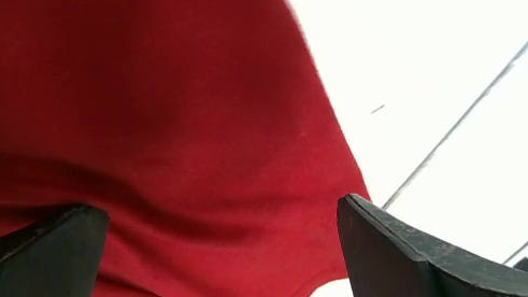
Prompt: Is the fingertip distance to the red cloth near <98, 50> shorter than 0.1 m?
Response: yes

